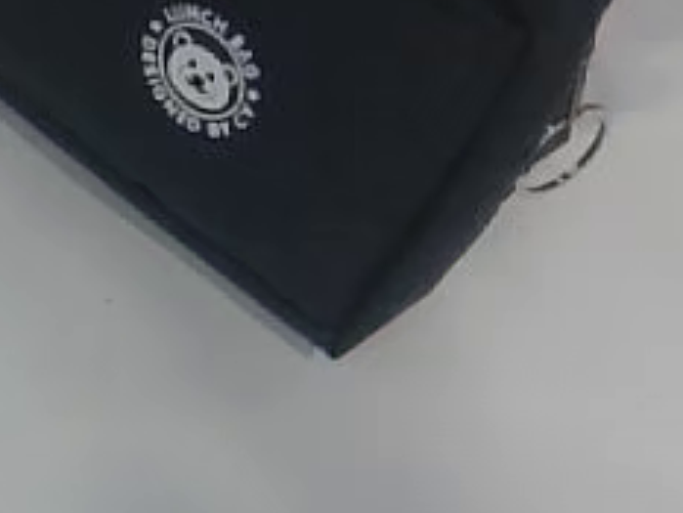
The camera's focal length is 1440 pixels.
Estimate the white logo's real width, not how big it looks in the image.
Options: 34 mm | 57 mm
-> 34 mm
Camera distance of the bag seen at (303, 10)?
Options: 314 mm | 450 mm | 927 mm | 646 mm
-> 314 mm
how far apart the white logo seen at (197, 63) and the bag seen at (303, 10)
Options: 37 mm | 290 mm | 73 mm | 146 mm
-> 37 mm
